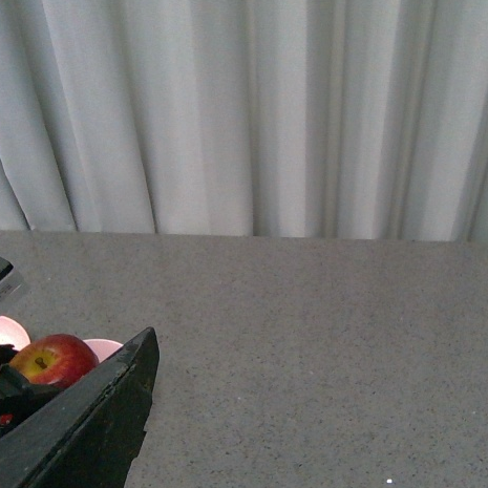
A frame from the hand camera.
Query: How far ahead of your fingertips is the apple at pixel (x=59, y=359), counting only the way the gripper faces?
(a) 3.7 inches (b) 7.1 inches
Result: b
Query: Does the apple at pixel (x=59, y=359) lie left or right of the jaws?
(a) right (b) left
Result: b
